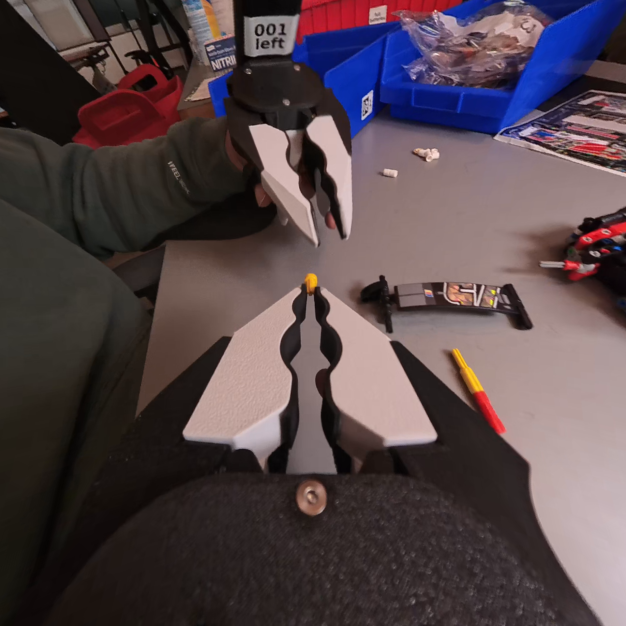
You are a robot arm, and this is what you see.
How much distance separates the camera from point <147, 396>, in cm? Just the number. 20.8
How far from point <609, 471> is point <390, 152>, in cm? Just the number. 40.5
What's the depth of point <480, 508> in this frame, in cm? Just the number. 5.2
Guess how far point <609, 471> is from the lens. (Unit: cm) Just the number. 13.5
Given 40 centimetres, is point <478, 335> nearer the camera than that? Yes
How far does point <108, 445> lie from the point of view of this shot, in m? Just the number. 0.195
